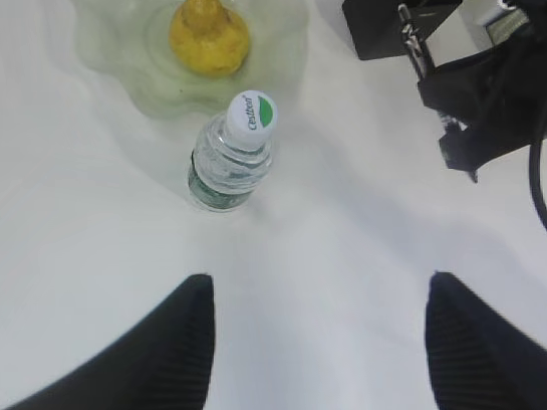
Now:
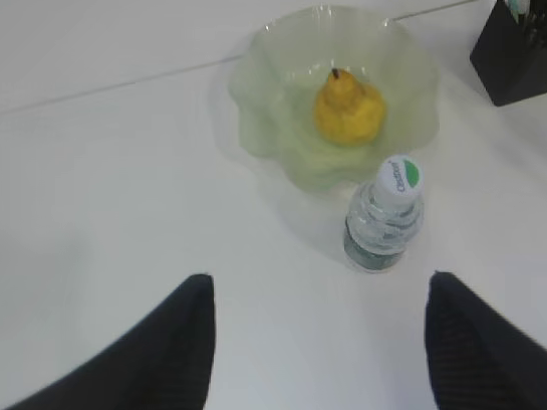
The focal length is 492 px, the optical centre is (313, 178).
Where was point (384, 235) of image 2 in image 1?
[231, 174]
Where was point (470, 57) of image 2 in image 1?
[342, 6]
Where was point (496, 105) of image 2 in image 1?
[361, 58]
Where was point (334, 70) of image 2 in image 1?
out of view
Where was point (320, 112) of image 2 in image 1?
[177, 31]
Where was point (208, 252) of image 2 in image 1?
[22, 174]
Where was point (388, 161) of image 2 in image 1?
[242, 95]
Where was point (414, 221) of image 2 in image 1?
[263, 162]
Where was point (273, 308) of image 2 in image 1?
[98, 242]
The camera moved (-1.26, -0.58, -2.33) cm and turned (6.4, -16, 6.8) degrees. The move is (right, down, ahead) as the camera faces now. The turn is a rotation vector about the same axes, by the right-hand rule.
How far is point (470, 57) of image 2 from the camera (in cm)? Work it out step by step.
Match in image 1: (342, 6)
Lens distortion: small
Corrected for the turn = (342, 6) rotated by (-6.4, 16, -6.8) degrees = (464, 48)
Parallax in y = 48 - 57 = -9 px, too small to triangulate
Depth ≈ 59.0 cm
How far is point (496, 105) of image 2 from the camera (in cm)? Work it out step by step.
Match in image 1: (361, 58)
Lens distortion: small
Corrected for the turn = (361, 58) rotated by (-6.4, 16, -6.8) degrees = (492, 96)
Parallax in y = 96 - 105 = -9 px, too small to triangulate
Depth ≈ 56.5 cm
